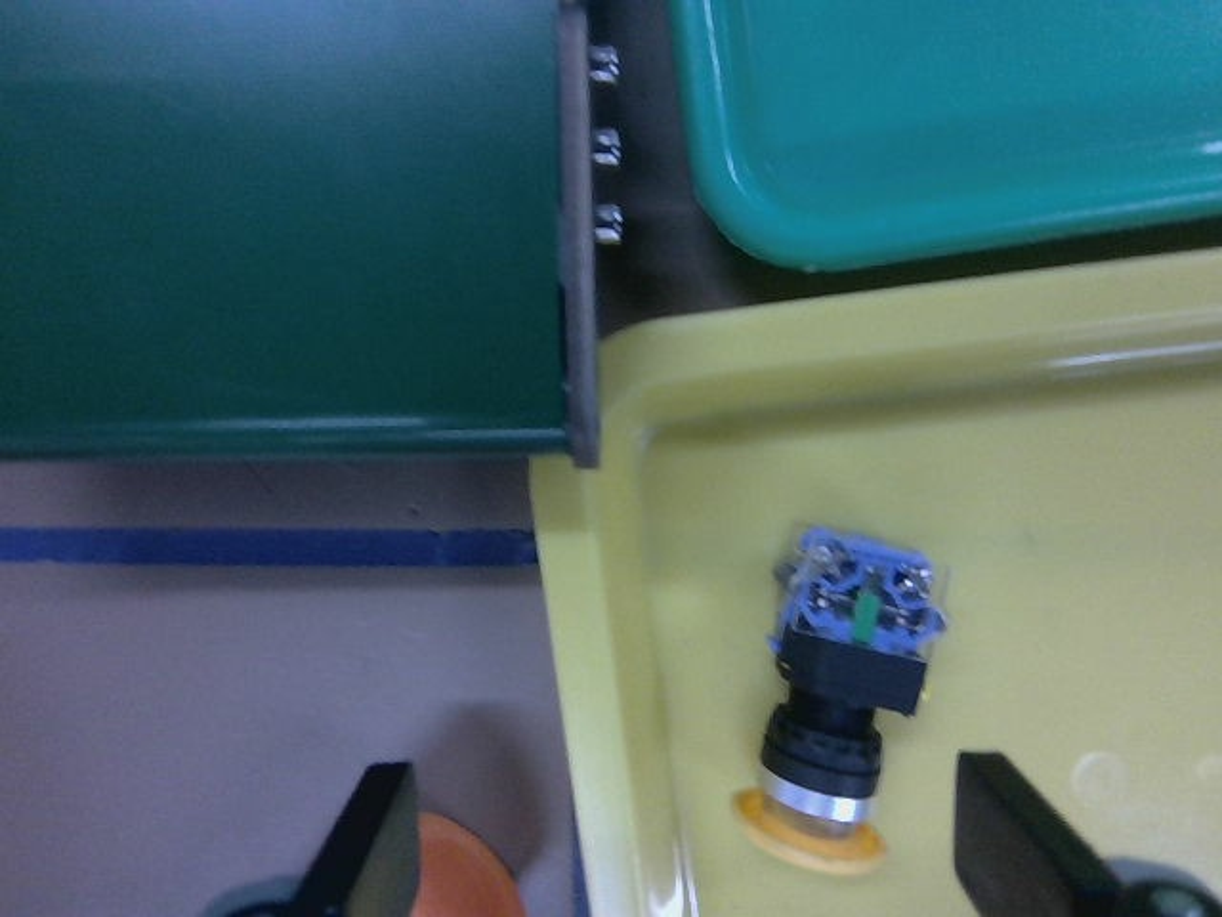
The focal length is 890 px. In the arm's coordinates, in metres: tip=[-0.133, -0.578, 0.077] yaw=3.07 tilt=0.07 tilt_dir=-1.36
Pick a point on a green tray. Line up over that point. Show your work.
Green tray: pixel (863, 134)
Going straight down, the gripper lands at: (666, 664)
Error right in the picture ≈ 0.051 m
Error up in the picture ≈ 0.135 m
Picture right, in the arm's axes = (cos(yaw), sin(yaw)) = (cos(3.07), sin(3.07)) = (-0.997, 0.072)
Picture up, in the arm's axes = (-sin(yaw), cos(yaw)) = (-0.072, -0.997)
Move = error right × picture right + error up × picture up = 0.051 × (-0.997, 0.072) + 0.135 × (-0.072, -0.997) = (-0.061, -0.131) m
Goal = tip + move = (-0.133, -0.578) + (-0.061, -0.131) = (-0.194, -0.709) m
Distance to move = √((-0.061)² + (-0.131)²) = 0.145 m
Lined up before the move (within 0.02 m)? 0.145 ≥ 0.02, so no
